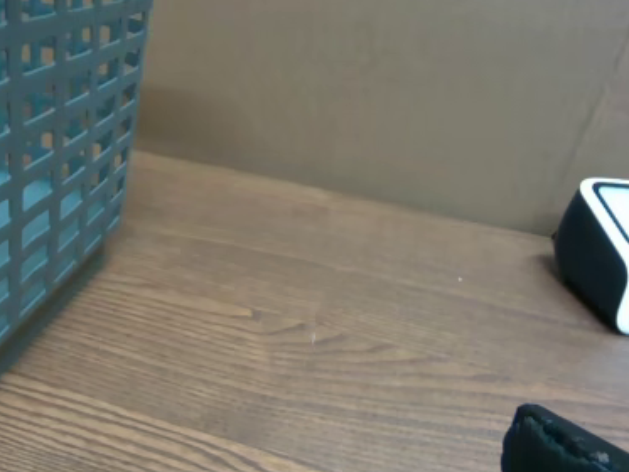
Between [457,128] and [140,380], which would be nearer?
[140,380]

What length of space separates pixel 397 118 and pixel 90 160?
1.213 feet

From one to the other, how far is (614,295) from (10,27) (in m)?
0.462

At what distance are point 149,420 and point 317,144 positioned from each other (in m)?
0.398

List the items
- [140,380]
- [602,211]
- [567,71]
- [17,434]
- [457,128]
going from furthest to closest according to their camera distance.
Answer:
[457,128], [567,71], [602,211], [140,380], [17,434]

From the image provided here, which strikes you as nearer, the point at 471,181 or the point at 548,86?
the point at 548,86

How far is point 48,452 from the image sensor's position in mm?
268

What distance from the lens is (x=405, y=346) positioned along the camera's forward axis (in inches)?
15.99

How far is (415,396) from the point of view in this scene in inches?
14.26

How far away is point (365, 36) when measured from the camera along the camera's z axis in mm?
566

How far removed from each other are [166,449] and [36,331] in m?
0.127

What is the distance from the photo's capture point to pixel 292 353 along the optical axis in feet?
1.232

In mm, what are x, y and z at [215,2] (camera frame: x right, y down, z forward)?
(-107, -249, 574)

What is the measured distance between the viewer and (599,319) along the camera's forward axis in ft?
1.611

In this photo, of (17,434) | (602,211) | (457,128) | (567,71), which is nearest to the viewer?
(17,434)

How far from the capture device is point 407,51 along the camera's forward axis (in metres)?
0.566

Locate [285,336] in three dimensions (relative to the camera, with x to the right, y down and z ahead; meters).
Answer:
(-0.022, 0.071, 0.390)

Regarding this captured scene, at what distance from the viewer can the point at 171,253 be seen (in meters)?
0.455

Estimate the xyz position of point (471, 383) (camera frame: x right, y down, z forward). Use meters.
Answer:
(0.103, 0.099, 0.385)

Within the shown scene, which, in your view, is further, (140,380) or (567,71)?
(567,71)

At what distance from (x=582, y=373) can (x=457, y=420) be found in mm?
124

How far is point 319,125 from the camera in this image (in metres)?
0.616

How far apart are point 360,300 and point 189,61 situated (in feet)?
1.134
